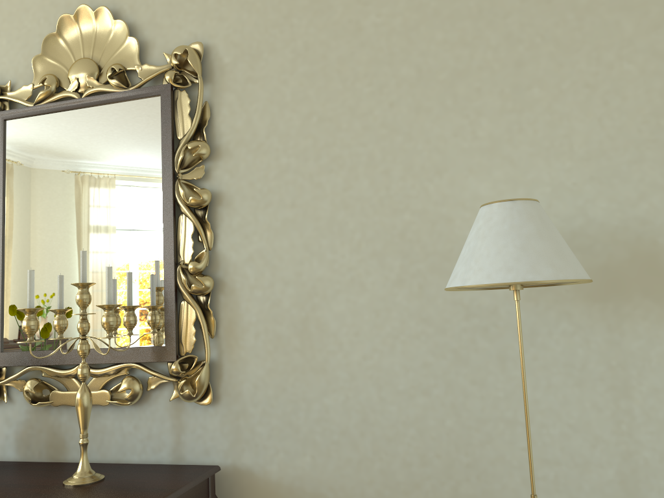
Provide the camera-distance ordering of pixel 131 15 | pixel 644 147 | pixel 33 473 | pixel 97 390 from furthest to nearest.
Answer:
pixel 131 15
pixel 97 390
pixel 33 473
pixel 644 147

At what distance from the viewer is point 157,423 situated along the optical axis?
213cm

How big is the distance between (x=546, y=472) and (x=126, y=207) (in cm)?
173

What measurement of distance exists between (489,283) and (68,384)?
1.67 metres

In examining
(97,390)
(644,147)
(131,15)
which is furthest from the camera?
(131,15)

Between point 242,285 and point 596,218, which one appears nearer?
point 596,218

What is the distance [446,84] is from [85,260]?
1370 millimetres

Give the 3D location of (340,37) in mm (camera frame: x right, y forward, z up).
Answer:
(29, 2092, 770)

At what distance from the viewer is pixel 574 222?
183 cm

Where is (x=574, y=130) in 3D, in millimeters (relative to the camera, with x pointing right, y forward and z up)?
(781, 1855, 384)

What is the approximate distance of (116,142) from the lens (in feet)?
7.33

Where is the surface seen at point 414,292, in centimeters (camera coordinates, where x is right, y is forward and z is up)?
(28, 194, -15)

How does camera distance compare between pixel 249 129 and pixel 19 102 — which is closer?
pixel 249 129

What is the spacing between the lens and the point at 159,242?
7.03 ft

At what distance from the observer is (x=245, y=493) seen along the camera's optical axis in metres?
2.02

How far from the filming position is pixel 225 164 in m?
2.16

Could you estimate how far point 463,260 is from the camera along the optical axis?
1.52 m

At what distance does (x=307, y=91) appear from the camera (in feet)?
6.91

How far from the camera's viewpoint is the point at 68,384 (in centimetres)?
221

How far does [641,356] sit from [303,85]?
144 cm

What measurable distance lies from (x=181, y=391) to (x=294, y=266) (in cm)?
60

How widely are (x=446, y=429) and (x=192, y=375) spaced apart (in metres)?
0.92

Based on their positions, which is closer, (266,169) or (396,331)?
(396,331)
